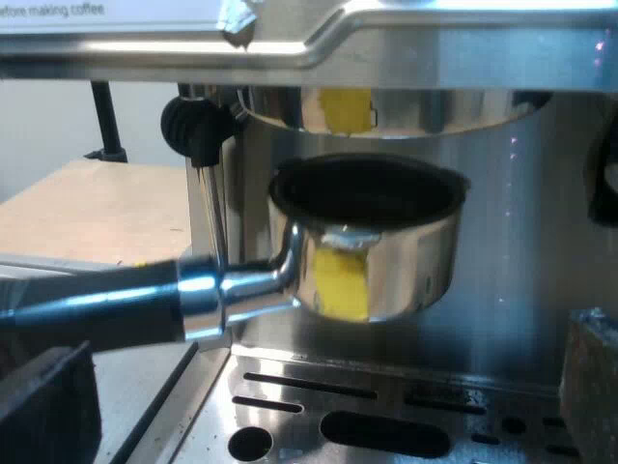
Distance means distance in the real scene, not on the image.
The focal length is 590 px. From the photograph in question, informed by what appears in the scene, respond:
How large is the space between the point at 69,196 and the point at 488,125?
1.906ft

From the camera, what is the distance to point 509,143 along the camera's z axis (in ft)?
0.786

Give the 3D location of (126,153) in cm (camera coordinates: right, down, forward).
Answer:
(-34.2, -16.0, 105.9)

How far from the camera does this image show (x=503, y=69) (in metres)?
0.114

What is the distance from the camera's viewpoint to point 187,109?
0.821 ft

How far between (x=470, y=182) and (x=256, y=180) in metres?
0.097

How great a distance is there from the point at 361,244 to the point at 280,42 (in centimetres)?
7.1

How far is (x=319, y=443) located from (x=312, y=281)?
0.103m

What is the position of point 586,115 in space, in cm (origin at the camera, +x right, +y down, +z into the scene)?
(10.3, -4.9, 22.8)

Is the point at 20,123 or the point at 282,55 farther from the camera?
the point at 20,123

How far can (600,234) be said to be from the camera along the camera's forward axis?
245 mm

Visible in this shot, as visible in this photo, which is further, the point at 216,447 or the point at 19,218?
the point at 19,218

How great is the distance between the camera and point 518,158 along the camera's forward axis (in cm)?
24.1

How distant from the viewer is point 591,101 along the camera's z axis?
0.226 metres

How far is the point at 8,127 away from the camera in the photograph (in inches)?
47.88

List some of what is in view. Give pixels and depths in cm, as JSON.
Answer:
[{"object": "portafilter", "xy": [373, 242], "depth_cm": 17.4}, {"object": "drip tray", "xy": [386, 425], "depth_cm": 26.8}, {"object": "steam wand", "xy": [213, 213], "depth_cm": 26.8}]

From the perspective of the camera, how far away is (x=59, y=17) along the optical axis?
12.9 centimetres

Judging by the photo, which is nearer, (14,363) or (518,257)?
(14,363)
